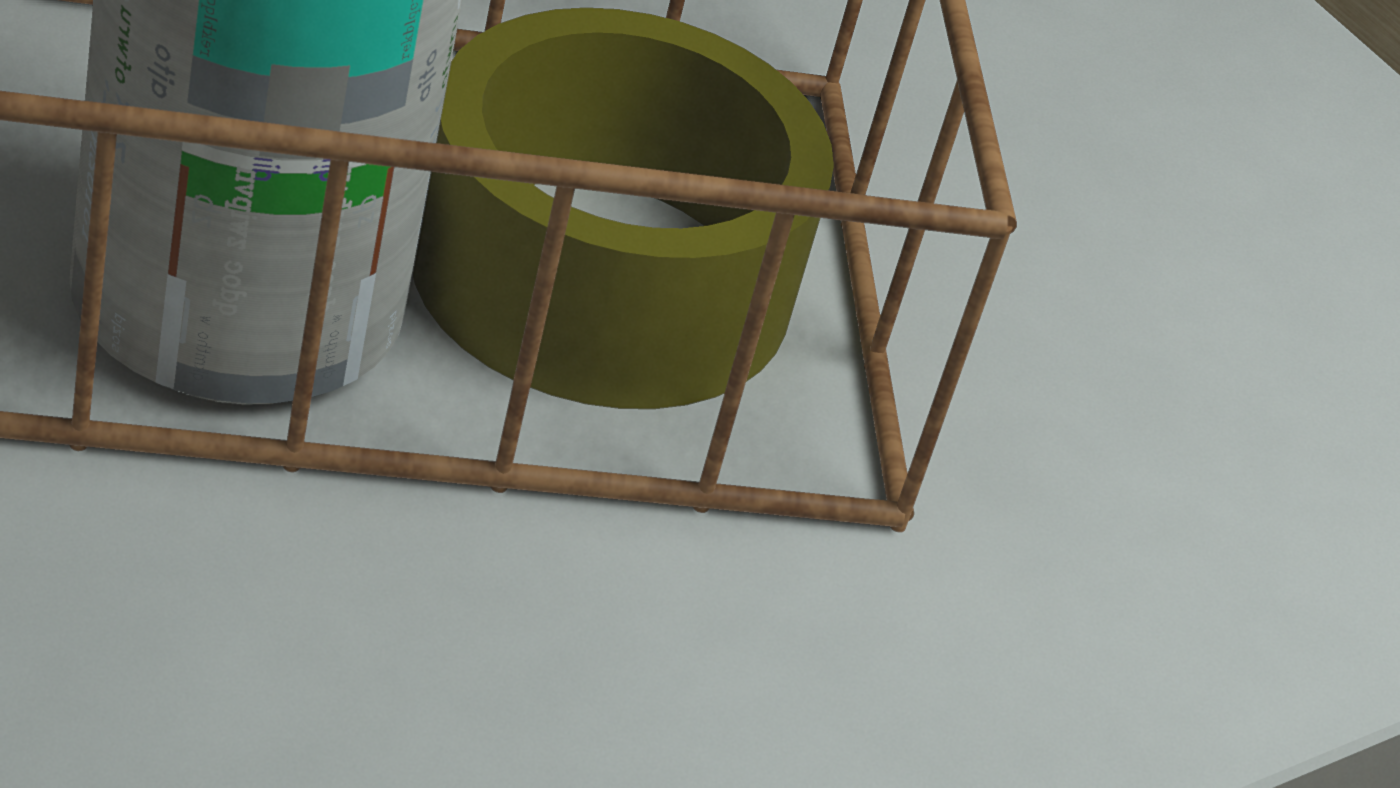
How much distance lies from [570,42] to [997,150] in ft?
0.438

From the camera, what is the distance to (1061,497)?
72.2 centimetres

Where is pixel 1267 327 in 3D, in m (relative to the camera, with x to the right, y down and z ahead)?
(0.151, -0.018, 0.789)

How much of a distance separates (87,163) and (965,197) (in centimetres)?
25.2

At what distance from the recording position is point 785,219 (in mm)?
634

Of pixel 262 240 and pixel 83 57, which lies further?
pixel 83 57

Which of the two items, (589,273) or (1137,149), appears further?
(1137,149)

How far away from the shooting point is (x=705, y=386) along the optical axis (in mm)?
717

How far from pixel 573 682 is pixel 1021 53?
297 millimetres

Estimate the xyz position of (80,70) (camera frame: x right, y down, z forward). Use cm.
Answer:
(-16.0, -8.3, 76.6)

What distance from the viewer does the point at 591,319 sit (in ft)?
2.277

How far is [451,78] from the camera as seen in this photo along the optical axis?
715 mm

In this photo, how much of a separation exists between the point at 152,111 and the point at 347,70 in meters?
0.042

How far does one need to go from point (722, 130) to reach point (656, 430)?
8.8 cm

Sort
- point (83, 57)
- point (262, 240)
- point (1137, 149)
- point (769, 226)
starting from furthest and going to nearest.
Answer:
point (1137, 149), point (83, 57), point (769, 226), point (262, 240)

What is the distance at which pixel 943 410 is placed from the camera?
2.214ft

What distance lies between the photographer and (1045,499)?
0.720m

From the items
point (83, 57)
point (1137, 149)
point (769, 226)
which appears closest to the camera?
point (769, 226)

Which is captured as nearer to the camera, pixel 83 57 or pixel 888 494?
pixel 888 494

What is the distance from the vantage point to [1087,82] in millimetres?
858

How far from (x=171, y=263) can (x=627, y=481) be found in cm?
11.5

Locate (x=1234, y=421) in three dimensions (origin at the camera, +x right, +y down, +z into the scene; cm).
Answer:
(13.6, 0.7, 75.7)

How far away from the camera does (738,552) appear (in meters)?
0.684
